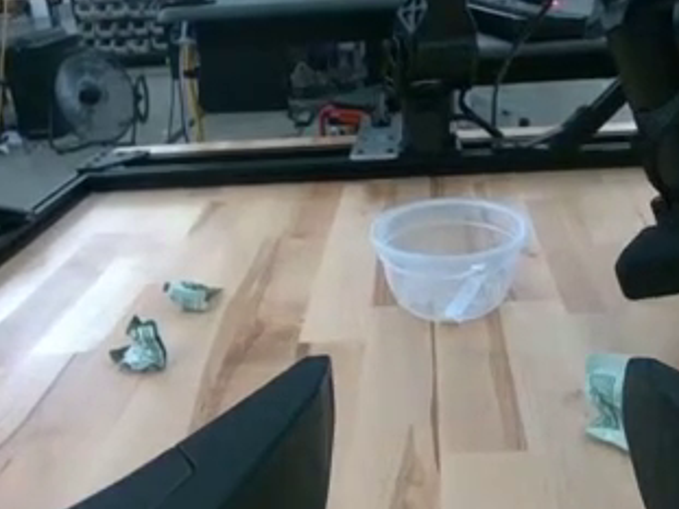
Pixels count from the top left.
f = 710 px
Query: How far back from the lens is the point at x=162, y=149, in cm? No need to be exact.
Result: 83 cm
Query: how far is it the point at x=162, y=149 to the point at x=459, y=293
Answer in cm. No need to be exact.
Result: 49 cm
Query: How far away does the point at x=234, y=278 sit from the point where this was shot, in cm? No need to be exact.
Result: 55 cm
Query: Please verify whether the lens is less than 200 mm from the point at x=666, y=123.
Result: no
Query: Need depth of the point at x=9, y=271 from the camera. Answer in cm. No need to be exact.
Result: 60 cm
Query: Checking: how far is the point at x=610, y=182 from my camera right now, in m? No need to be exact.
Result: 0.68 m
